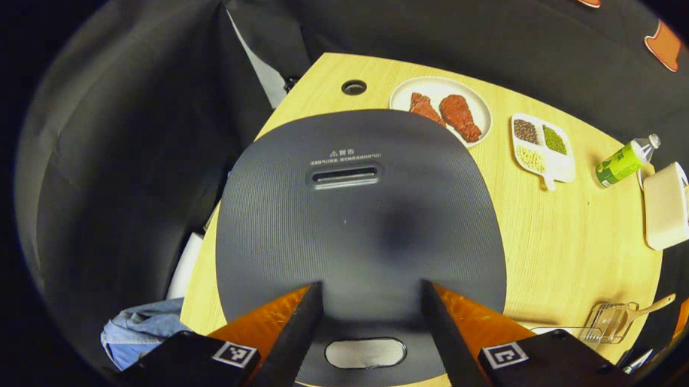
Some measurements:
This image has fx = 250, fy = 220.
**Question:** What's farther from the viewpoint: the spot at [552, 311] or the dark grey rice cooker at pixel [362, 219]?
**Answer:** The spot at [552, 311]

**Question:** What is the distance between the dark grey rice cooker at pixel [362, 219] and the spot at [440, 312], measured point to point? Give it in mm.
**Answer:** About 91 millimetres

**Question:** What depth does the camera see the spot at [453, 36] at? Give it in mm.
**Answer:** About 369 millimetres

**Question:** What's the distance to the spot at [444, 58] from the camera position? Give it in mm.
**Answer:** About 450 millimetres

